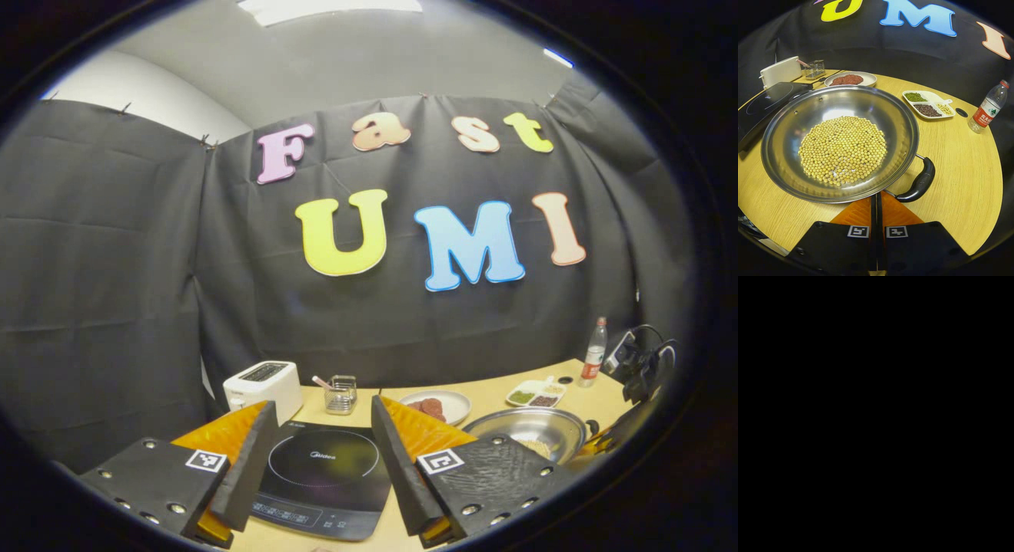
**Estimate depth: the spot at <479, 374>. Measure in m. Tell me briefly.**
It's about 0.767 meters away.

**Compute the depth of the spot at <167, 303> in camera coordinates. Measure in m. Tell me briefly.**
About 0.718 meters.

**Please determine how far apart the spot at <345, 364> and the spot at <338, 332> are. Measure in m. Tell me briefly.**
Somewhere around 0.141 meters.

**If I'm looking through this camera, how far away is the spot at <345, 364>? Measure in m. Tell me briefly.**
Estimated at 0.839 meters.

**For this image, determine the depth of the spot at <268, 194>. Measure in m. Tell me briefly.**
Approximately 0.937 meters.

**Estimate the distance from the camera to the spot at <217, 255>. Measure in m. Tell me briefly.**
Looks like 0.916 meters.

